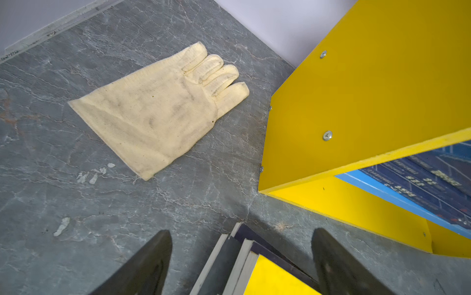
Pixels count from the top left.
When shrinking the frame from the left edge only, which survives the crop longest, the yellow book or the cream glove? the yellow book
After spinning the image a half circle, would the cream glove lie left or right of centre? right
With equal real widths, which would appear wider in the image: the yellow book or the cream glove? the yellow book
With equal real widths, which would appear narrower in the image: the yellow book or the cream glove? the cream glove
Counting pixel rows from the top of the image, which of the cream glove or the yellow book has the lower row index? the cream glove
